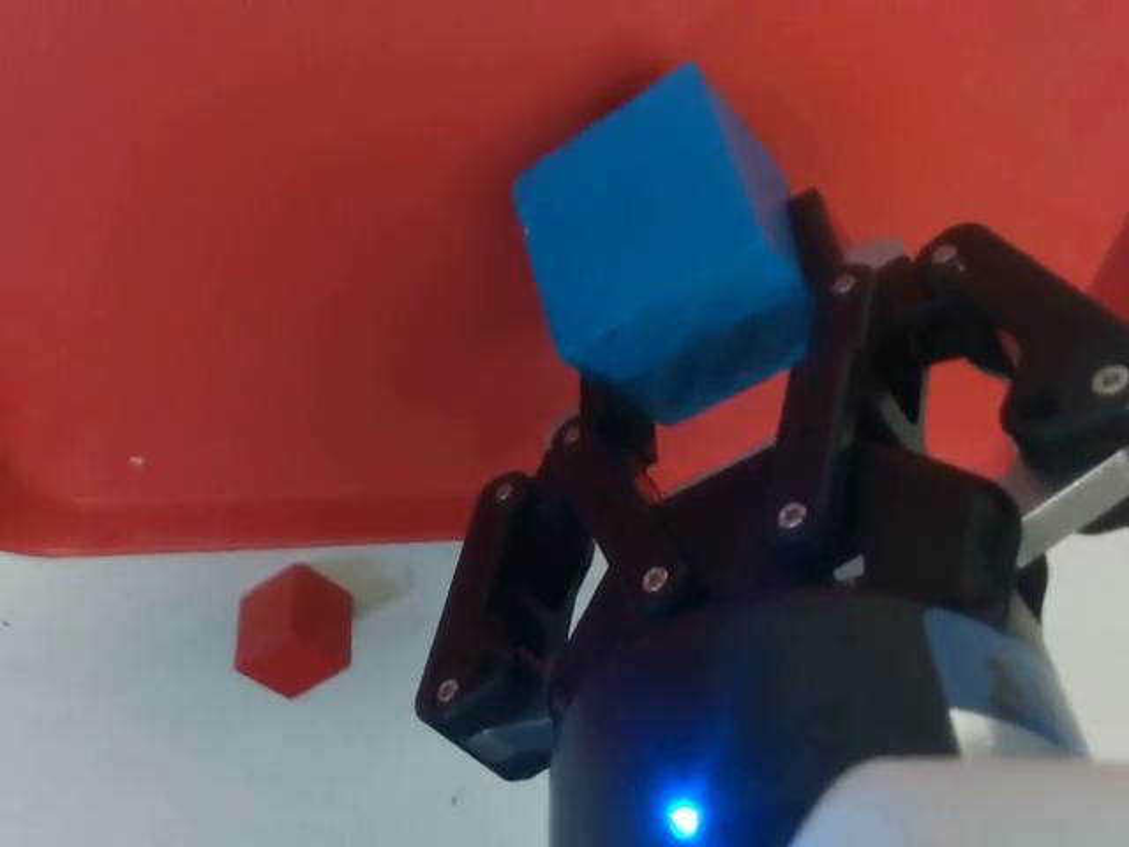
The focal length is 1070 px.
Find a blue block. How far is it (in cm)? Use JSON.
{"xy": [688, 246], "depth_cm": 20.0}
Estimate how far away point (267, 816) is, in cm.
49.6
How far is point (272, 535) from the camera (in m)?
0.34
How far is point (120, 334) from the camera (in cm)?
28.9
